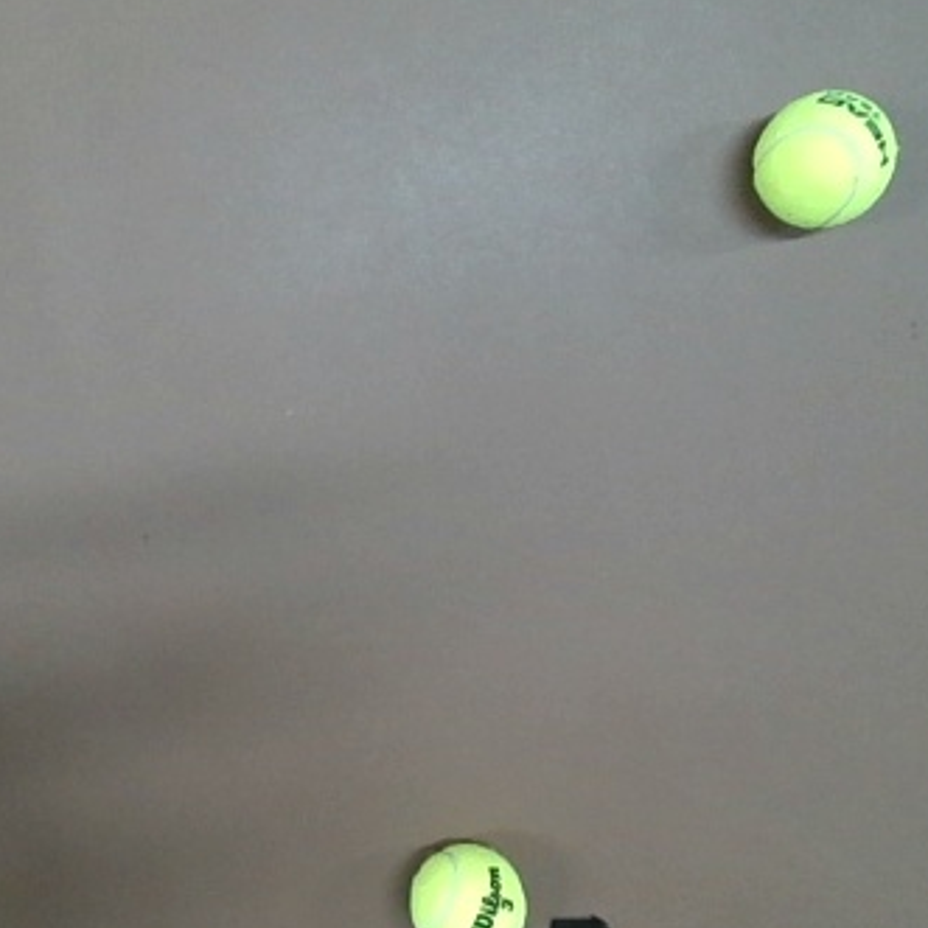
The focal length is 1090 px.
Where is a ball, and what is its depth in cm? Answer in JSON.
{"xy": [822, 158], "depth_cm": 52.5}
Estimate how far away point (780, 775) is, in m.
0.65
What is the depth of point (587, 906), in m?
0.67
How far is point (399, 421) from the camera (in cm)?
61.0
